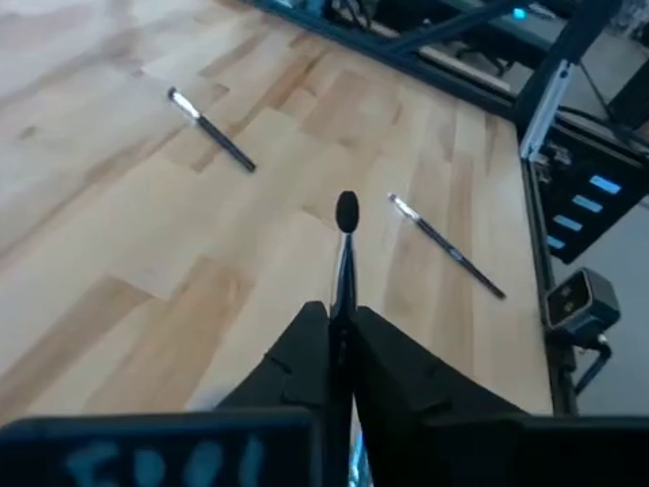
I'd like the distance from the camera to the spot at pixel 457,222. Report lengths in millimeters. 446
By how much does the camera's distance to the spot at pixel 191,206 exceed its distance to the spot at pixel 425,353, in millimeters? 256
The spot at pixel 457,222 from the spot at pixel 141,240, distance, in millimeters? 301
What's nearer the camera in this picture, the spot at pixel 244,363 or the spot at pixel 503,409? spot at pixel 503,409
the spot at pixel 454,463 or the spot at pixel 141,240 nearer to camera spot at pixel 454,463
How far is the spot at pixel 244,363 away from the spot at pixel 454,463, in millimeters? 223
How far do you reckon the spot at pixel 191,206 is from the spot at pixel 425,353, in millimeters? 288
